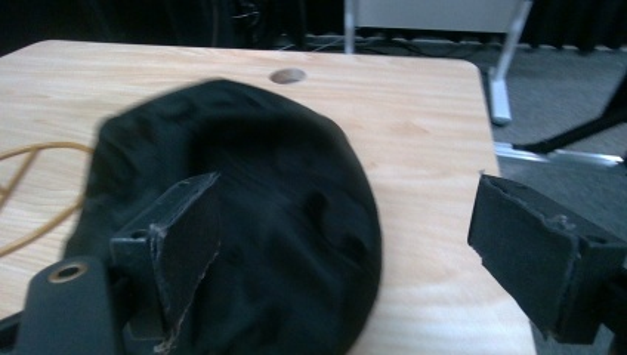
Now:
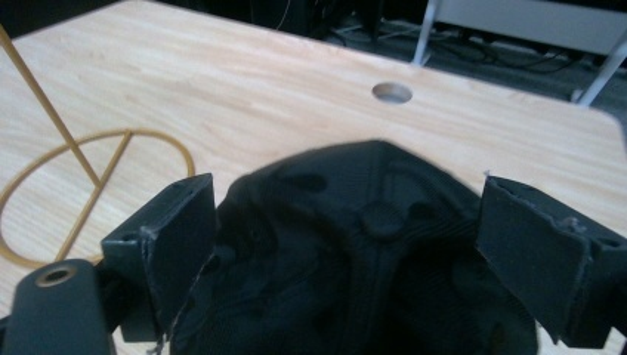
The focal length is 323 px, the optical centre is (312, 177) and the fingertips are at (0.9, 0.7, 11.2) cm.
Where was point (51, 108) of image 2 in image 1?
out of view
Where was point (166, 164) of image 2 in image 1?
[74, 167]
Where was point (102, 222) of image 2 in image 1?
[8, 223]
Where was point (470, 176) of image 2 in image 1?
[351, 125]
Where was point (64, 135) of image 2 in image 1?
out of view
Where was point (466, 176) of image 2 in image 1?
[347, 125]
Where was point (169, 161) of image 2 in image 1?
[77, 164]
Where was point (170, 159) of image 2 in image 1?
[78, 161]
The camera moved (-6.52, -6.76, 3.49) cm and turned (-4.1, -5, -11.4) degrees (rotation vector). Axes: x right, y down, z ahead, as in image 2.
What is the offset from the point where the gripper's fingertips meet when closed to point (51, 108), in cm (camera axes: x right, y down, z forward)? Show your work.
Same point in image 1: out of view, so can't triangulate
Depth ≈ 23.5 cm
Right of the camera ≈ -19.3 cm
Down from the camera ≈ -5.0 cm
Offset = (right, down, depth) - fingertips = (-19.3, -5.0, 23.5) - (0.9, 0.7, 11.2) = (-20.2, -5.7, 12.3) cm
Between the fingers? no
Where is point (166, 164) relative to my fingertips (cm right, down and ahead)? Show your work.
Same point in image 1: (74, 167)
Lens distortion: small
Corrected for the turn = (74, 167) rotated by (4.1, 5, 11.4) degrees = (121, 103)
Parallax in y = 103 - 164 = -61 px
Pixels from centre = 103 - 177 = -74 px
Depth = (focal length · move down - pixels from centre · move ahead) / parallax = (323 · (-6.76) - (-74) · 3.49) / (-61) = (-2183.48 - (-258.26)) / (-61) = -1925.22 / (-61) = 31.6 cm
Right of the camera ≈ -14.4 cm
Down from the camera ≈ -1.2 cm
Offset = (right, down, depth) - fingertips = (-14.4, -1.2, 31.6) - (0.9, 0.7, 11.2) = (-15.3, -1.9, 20.4) cm
Between the fingers? no
